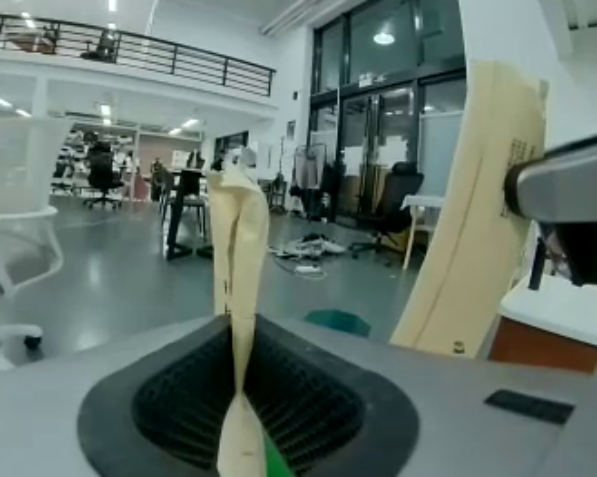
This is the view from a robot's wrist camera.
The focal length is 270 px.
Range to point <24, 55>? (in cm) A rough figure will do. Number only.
254

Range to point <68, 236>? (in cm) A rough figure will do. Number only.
221

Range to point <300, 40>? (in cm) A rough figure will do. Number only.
535

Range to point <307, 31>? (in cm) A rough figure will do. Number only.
524

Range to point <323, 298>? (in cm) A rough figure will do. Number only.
202

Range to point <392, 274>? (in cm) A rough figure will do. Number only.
274

